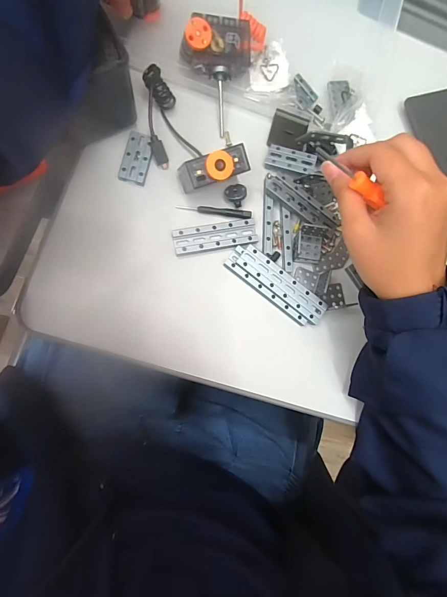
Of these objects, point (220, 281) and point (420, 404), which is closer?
point (420, 404)

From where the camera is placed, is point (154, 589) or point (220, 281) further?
point (220, 281)

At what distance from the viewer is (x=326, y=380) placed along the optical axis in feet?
1.033

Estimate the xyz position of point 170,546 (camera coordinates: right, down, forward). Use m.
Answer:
(-0.039, 0.180, 0.238)

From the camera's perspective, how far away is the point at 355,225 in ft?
0.775

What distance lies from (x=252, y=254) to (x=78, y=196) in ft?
0.554

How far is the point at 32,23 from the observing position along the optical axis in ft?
0.557

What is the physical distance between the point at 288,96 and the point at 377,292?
0.727ft

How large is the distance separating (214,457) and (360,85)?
1.550 feet

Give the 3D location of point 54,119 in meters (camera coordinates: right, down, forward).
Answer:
(-0.111, -0.118, 0.216)

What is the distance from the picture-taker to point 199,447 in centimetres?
41.5

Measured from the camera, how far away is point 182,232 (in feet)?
0.995

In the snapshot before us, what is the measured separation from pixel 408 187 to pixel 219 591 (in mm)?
293

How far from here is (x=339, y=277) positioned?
0.329m

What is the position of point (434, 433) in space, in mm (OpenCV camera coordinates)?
(159, 101, 245)

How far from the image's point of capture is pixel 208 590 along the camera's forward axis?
0.219m

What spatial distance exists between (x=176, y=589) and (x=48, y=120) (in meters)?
0.313

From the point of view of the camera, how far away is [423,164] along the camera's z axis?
0.700 ft

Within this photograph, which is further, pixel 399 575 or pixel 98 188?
pixel 98 188

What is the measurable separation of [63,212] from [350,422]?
0.330m

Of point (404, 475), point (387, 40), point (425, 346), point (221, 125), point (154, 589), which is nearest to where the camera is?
point (154, 589)

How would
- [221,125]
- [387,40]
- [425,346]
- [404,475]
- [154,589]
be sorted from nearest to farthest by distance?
[154,589]
[425,346]
[404,475]
[221,125]
[387,40]

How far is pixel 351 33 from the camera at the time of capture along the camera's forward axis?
36.9 centimetres
